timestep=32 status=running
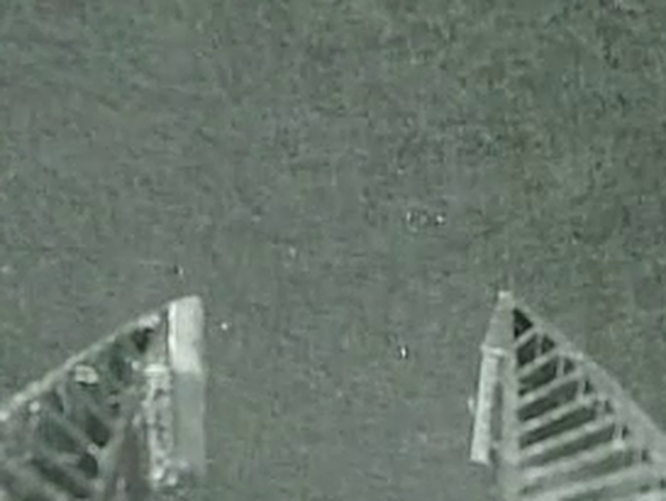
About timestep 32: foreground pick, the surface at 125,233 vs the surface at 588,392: the surface at 588,392
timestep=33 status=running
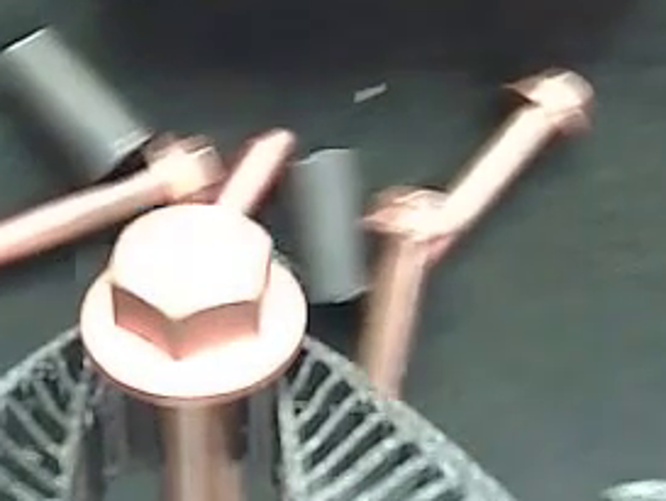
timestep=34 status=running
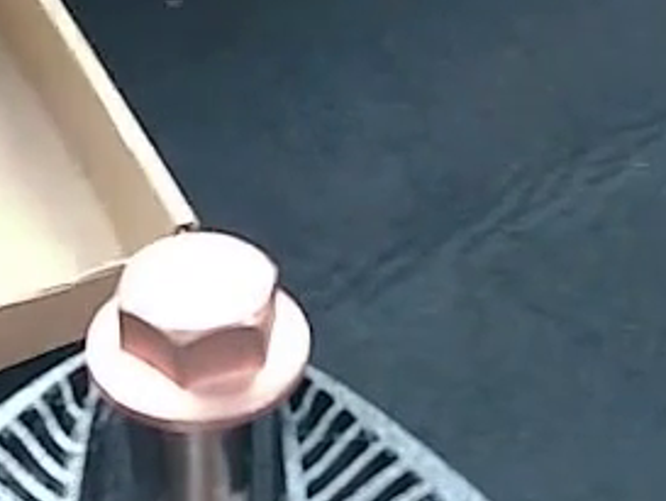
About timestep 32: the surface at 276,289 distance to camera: 20.6 centimeters
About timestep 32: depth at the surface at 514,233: 20.6 centimeters
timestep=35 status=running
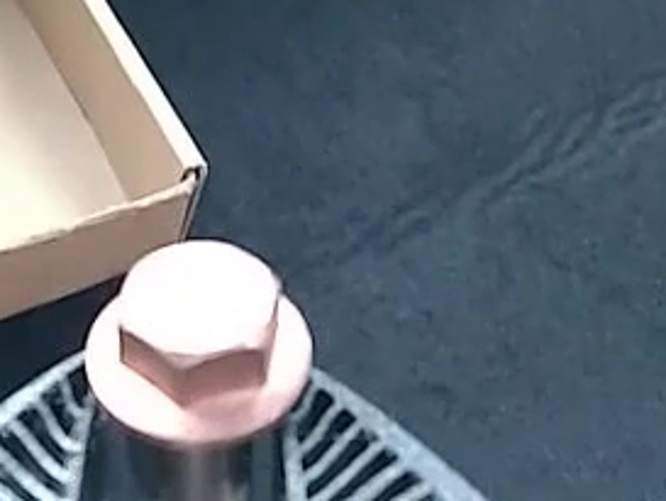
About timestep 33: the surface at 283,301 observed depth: 11.9 centimeters
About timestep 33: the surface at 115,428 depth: 11.7 centimeters
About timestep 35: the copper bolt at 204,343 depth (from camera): 11.2 centimeters
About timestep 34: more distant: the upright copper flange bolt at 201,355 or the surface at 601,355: the surface at 601,355
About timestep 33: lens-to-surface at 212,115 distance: 26.7 centimeters
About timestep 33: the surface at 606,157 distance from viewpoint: 29.1 centimeters
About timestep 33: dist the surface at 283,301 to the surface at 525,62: 18.7 centimeters
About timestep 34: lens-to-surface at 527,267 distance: 38.1 centimeters
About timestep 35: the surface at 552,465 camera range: 31.6 centimeters
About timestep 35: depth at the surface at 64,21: 32.2 centimeters
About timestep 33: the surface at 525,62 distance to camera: 28.9 centimeters
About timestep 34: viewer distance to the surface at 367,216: 37.4 centimeters
